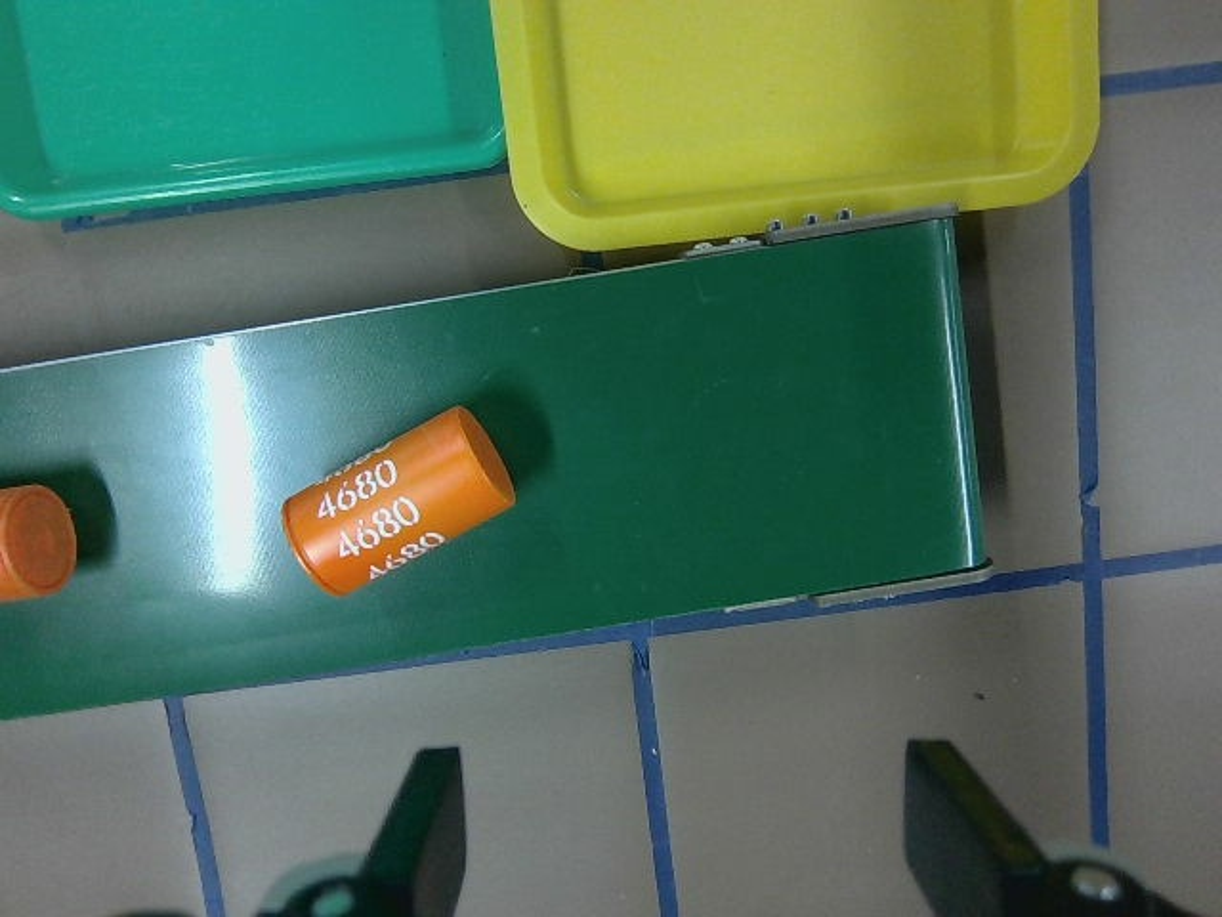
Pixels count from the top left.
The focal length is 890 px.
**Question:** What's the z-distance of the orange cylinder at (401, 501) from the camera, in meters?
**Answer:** approximately 0.352 m

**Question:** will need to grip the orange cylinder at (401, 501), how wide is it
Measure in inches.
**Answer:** approximately 1.8 in

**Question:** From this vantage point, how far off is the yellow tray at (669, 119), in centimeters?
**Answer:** approximately 42.1 cm

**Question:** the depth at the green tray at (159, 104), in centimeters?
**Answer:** approximately 41.4 cm

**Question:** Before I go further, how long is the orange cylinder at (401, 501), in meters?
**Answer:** approximately 0.089 m

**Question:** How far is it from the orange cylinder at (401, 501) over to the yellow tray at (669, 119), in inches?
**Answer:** approximately 8.7 in

